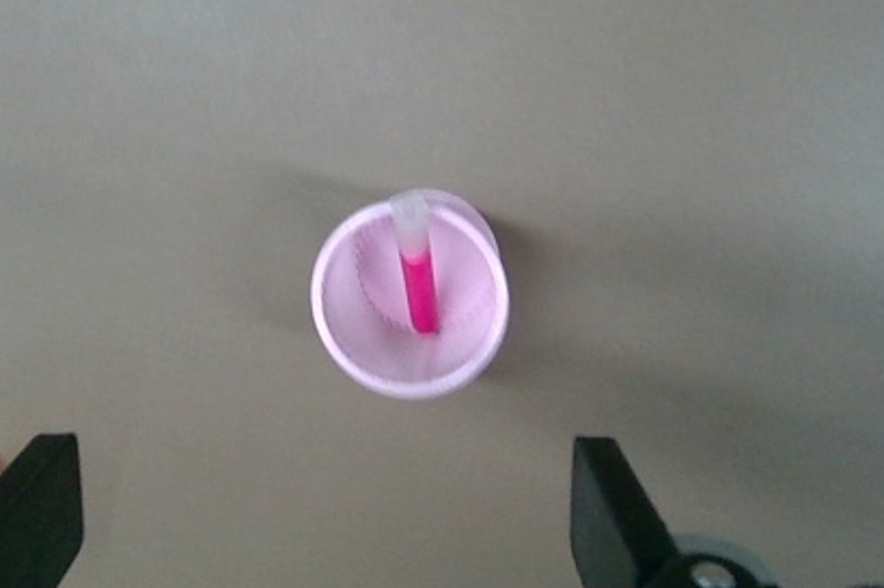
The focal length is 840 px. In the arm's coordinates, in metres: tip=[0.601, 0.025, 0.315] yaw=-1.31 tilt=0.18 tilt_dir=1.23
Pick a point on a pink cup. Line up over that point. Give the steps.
Pink cup: at (369, 339)
Where the gripper would land: (445, 287)
Error right in the image: about -0.035 m
Error up in the image: about -0.021 m
Image right, in the arm's axes = (cos(yaw), sin(yaw)) = (cos(-1.31), sin(-1.31)) = (0.258, -0.966)
Image up, in the arm's axes = (-sin(yaw), cos(yaw)) = (0.966, 0.258)
Move = error right * image right + error up * image up = -0.035 * (0.258, -0.966) + (-0.021) * (0.966, 0.258) = (-0.029, 0.028) m
Goal = tip + move = (0.601, 0.025) + (-0.029, 0.028) = (0.572, 0.053) m
Length of the move = sqrt((-0.029)^2 + 0.028^2) = 0.040 m
Lined up before moving (within 0.02 m)? 0.040 >= 0.02, so no
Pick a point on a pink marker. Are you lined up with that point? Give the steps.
Pink marker: at (408, 205)
Where the gripper would land: (445, 287)
Error right in the image: about -0.007 m
Error up in the image: about 0.050 m
Image right, in the arm's axes = (cos(yaw), sin(yaw)) = (cos(-1.31), sin(-1.31)) = (0.258, -0.966)
Image up, in the arm's axes = (-sin(yaw), cos(yaw)) = (0.966, 0.258)
Move = error right * image right + error up * image up = -0.007 * (0.258, -0.966) + 0.050 * (0.966, 0.258) = (0.046, 0.020) m
Goal = tip + move = (0.601, 0.025) + (0.046, 0.020) = (0.647, 0.045) m
Length of the move = sqrt(0.046^2 + 0.020^2) = 0.050 m
Lined up (within 0.02 m)? 0.050 >= 0.02, so no
